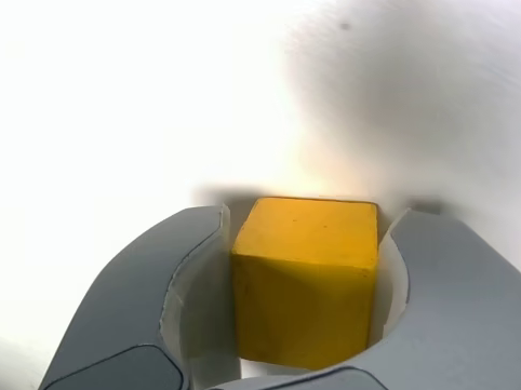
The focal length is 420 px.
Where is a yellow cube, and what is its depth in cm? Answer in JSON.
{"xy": [305, 296], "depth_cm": 11.6}
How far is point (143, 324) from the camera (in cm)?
7.9
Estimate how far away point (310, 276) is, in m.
0.112
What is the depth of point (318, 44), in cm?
12.3
